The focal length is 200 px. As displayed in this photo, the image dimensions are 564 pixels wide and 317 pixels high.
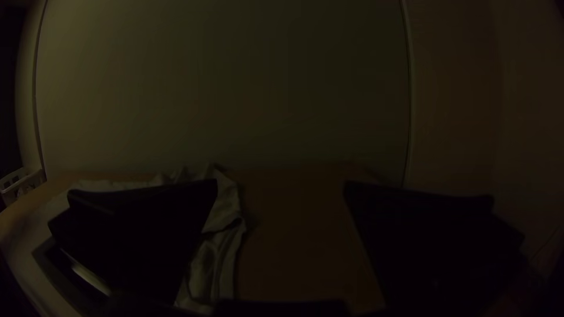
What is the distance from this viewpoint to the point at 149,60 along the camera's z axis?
1.689 ft

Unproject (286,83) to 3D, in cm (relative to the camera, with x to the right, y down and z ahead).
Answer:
(1.7, -14.6, 57.5)

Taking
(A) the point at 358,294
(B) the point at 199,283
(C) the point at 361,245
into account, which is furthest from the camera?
(C) the point at 361,245

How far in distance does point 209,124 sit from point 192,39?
26.8 centimetres

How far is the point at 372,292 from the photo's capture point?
155 millimetres

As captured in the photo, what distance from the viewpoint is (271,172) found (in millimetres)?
537

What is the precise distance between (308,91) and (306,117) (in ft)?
0.26

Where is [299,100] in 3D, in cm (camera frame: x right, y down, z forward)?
(5.4, -9.8, 58.7)

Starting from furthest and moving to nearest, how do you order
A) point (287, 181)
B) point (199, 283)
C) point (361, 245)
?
point (287, 181) > point (361, 245) > point (199, 283)

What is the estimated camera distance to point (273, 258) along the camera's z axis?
234 millimetres

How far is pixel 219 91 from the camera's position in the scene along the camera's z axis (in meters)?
0.56

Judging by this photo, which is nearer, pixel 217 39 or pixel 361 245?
pixel 361 245

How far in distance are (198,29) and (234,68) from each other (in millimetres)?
173

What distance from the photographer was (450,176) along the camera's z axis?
52.7 centimetres

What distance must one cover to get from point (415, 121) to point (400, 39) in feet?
1.01

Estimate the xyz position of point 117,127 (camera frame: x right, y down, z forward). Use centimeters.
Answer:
(-57.6, -2.4, 53.8)

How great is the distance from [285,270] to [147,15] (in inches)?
30.59

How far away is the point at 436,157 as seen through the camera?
0.57 m

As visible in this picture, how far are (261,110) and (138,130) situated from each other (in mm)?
420

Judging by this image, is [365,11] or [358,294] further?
[365,11]

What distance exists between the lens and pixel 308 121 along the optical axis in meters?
0.60

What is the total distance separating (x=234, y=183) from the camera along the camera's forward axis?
46.2 centimetres

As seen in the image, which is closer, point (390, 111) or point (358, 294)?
point (358, 294)
